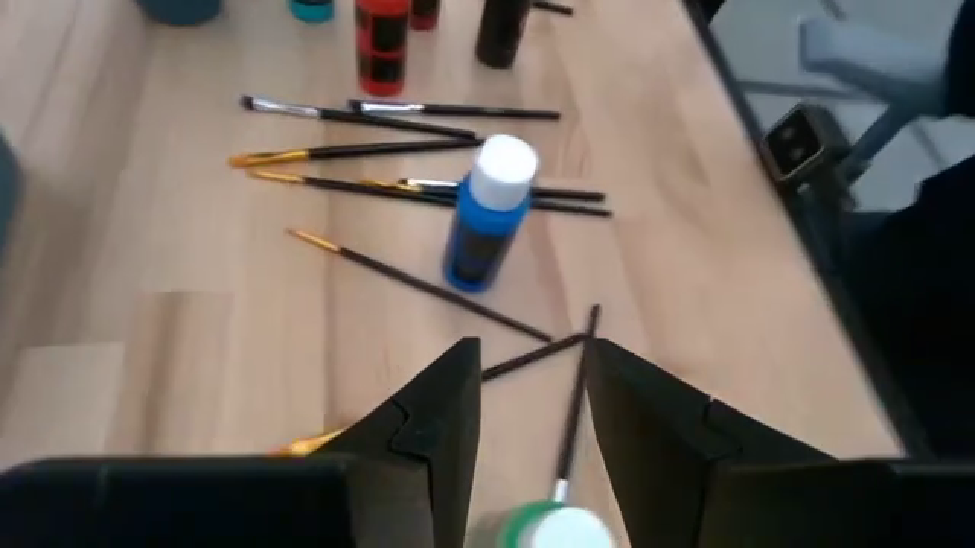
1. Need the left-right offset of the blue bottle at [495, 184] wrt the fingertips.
0.9cm left.
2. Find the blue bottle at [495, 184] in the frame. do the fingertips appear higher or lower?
In the frame, the fingertips appear lower than the blue bottle at [495, 184].
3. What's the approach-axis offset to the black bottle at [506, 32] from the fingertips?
About 29.4cm.
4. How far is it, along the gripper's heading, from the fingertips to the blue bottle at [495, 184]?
About 10.7cm along the axis.
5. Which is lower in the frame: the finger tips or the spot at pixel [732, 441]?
In the frame, the spot at pixel [732, 441] appears lower than the finger tips.
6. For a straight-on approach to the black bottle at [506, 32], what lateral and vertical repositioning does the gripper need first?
I'd say 0.1cm left and 10.1cm up.
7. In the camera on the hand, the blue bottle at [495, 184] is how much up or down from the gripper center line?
Jog 2.2cm up.
